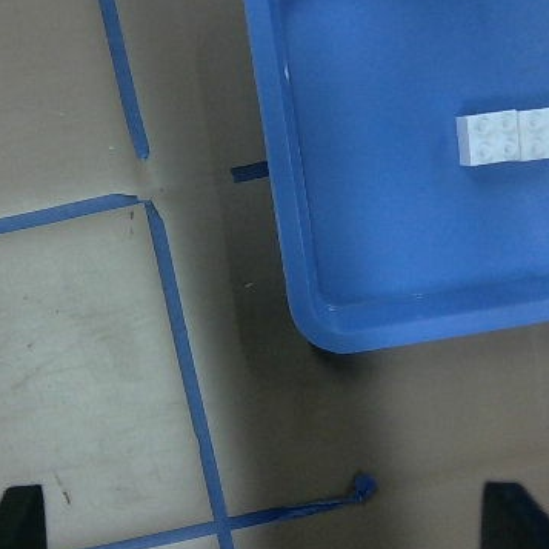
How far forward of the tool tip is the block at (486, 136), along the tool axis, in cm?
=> Around 30.9 cm forward.
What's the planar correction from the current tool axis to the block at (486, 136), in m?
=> It's 0.161 m right and 0.087 m up.
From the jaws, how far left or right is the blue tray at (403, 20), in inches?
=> Maybe 4.3 in right.
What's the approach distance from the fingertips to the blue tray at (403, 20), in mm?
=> 326 mm from the fingertips.
